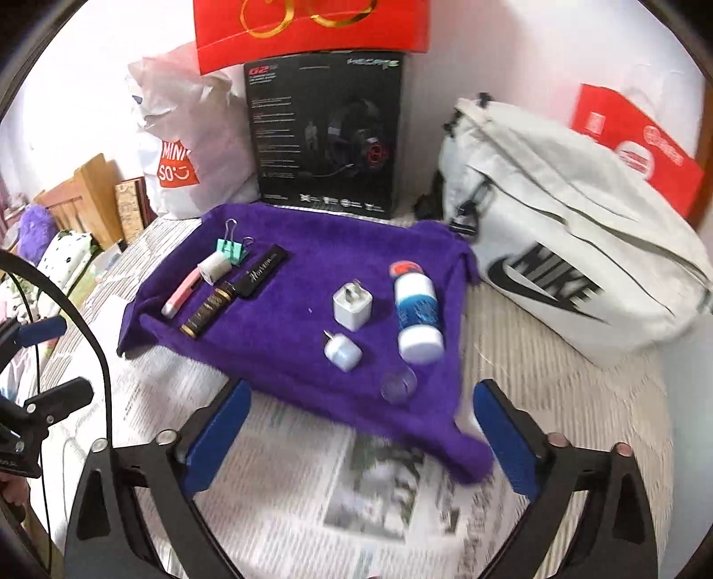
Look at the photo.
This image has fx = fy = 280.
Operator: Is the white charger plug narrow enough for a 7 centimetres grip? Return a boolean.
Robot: True
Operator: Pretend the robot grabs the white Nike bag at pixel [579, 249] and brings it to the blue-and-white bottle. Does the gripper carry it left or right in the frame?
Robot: left
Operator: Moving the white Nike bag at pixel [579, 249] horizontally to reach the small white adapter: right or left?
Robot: left
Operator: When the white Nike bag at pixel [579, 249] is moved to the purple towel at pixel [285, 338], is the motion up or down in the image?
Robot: down
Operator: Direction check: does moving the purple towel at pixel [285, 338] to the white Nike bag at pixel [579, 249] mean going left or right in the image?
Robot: right
